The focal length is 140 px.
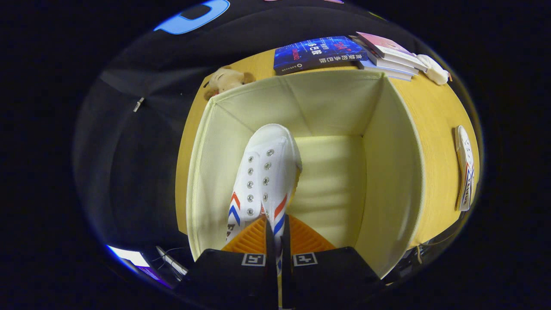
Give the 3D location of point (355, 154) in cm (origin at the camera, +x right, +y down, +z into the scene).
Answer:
(13.5, -1.2, 22.5)

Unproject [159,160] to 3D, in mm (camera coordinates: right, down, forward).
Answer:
(-708, -1, 607)

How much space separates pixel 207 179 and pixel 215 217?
5.1 cm

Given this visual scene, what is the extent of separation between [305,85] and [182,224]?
1.764ft

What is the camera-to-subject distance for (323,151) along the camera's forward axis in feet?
0.815

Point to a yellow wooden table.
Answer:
(434, 116)

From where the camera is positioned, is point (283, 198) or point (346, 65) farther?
point (346, 65)

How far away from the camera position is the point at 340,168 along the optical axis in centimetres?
22.9

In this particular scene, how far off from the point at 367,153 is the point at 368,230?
143 millimetres

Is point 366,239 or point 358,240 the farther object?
point 358,240

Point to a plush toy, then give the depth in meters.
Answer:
(226, 80), 0.329 meters

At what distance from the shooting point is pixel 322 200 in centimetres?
22.6

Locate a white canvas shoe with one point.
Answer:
[264, 176]

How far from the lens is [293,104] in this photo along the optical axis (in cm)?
15.0

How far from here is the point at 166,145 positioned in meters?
0.645

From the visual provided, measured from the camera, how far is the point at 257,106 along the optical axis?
15.6 cm

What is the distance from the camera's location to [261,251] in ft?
0.255

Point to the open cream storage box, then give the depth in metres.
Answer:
(387, 142), 0.118 metres

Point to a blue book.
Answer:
[318, 54]

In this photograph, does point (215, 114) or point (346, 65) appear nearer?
point (215, 114)

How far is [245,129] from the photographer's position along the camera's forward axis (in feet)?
0.661

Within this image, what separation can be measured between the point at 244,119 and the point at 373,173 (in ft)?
0.671
